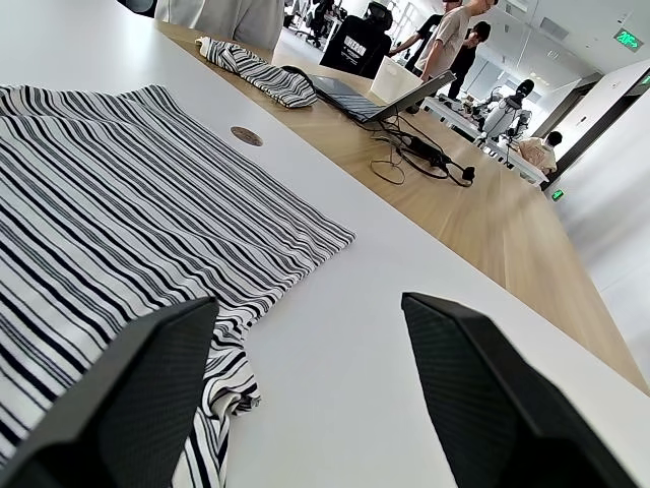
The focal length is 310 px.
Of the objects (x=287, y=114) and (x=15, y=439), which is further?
(x=287, y=114)

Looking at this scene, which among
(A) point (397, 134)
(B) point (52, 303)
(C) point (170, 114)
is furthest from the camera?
(A) point (397, 134)

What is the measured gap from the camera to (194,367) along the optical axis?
0.281ft

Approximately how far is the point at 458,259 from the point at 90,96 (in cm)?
47.8

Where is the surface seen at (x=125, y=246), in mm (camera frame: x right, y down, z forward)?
(-137, -13, 214)

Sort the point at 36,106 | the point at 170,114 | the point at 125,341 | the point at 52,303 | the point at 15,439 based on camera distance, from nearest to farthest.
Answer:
the point at 125,341 < the point at 15,439 < the point at 52,303 < the point at 36,106 < the point at 170,114

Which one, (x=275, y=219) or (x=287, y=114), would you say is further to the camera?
(x=287, y=114)

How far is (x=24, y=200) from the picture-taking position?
7.96 inches

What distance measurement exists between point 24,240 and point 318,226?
0.772ft

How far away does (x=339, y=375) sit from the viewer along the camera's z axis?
221mm

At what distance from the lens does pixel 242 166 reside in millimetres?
359

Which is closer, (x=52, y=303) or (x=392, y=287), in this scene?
(x=52, y=303)

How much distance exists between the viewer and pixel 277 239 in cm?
29.7

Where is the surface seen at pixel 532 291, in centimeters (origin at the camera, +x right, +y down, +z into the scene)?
(33.6, 4.0, 49.3)

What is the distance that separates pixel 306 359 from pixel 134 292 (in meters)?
0.12

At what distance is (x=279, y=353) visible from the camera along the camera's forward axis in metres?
0.21

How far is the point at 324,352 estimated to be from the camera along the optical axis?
22.9 cm

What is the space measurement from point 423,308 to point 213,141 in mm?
360

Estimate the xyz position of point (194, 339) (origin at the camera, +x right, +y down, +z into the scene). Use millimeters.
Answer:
(-35, 20, 85)

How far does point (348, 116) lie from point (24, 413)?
2.455 feet

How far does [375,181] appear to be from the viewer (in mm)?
529

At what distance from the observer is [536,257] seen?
0.61m

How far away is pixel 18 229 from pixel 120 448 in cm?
20.7
